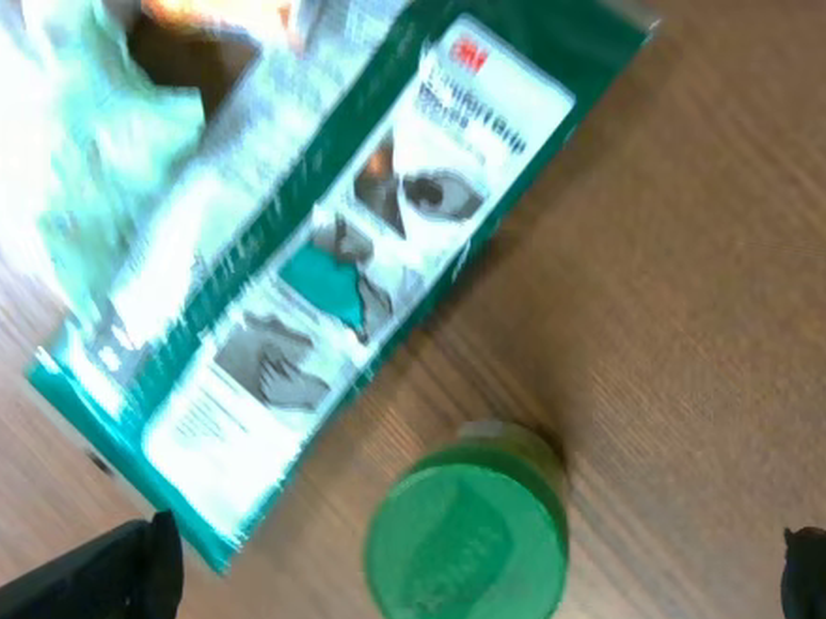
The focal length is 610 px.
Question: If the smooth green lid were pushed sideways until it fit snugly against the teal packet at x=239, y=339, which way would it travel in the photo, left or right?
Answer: left

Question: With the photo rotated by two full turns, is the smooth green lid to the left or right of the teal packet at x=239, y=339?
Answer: right

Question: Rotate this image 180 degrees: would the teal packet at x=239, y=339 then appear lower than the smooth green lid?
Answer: yes

